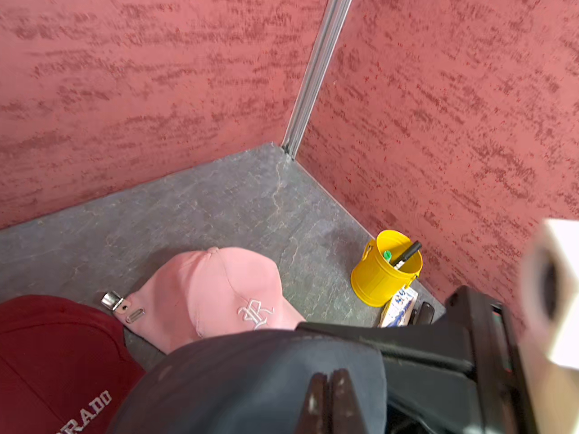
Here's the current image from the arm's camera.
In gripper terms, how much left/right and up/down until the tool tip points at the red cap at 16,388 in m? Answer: 0.266 m left / 0.151 m down
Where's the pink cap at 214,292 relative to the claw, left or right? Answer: left
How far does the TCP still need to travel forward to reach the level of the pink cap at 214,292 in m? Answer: 0.270 m
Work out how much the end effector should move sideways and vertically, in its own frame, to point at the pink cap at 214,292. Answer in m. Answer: 0.161 m left / 0.194 m down
